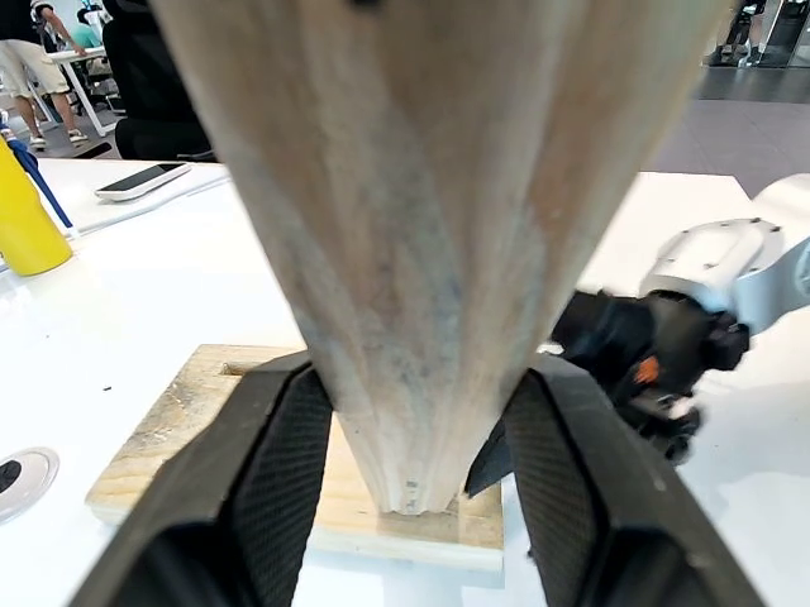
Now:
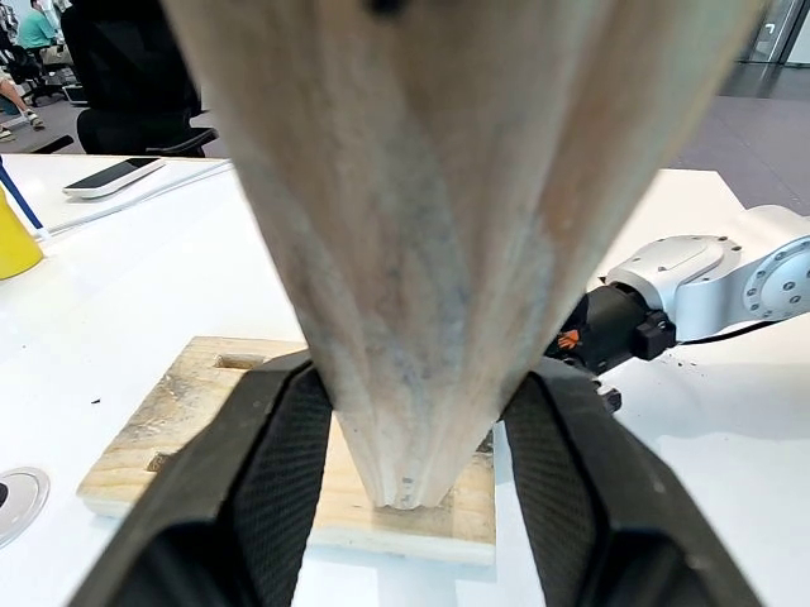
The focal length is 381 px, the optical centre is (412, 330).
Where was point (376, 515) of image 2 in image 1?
[382, 521]
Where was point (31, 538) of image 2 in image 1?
[39, 526]
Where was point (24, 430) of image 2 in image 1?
[41, 420]
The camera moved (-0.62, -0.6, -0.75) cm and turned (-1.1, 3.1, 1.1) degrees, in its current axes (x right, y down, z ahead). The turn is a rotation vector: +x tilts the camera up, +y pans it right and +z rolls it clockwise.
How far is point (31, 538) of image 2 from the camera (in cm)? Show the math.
Same point in image 1: (39, 526)
Lens distortion: too large to triangulate
Estimated depth: about 21.8 cm
